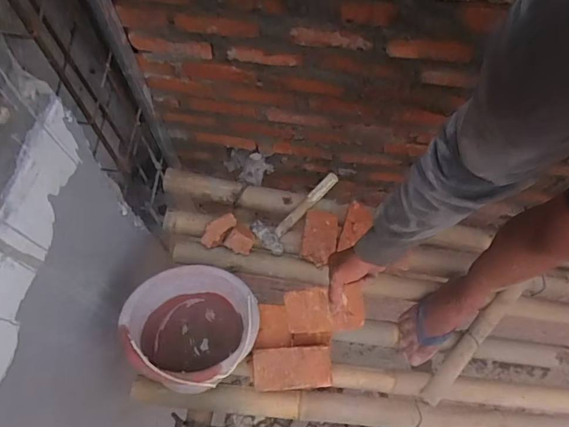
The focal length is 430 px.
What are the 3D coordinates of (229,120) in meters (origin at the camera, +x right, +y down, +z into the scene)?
(-0.125, -0.215, 0.990)

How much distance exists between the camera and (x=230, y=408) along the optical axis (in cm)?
87.9

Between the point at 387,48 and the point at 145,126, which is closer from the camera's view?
the point at 387,48

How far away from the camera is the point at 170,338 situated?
0.898m

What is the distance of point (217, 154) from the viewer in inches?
45.42

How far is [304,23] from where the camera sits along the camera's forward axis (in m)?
0.731

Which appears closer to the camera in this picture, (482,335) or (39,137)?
(39,137)

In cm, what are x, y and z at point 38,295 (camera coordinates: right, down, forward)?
(-37.5, 12.5, 67.3)

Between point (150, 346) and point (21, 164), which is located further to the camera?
point (150, 346)

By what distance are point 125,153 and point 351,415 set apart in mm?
809

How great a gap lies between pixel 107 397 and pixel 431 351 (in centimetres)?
69.7

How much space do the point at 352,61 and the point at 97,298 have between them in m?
0.661

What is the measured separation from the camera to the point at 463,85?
2.568 ft

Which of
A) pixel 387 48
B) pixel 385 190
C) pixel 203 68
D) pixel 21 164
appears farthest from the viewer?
pixel 385 190

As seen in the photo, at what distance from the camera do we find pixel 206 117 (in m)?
0.993

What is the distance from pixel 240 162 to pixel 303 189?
0.671 feet

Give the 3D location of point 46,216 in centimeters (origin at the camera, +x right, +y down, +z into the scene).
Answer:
(-35.3, 0.4, 65.4)

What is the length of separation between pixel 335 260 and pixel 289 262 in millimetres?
267

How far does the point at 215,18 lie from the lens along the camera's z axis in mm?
753

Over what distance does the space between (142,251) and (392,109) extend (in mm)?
659

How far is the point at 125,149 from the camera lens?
1.087m

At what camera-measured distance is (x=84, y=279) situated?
2.614 ft

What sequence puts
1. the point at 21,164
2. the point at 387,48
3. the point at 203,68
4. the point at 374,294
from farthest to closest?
1. the point at 374,294
2. the point at 203,68
3. the point at 387,48
4. the point at 21,164
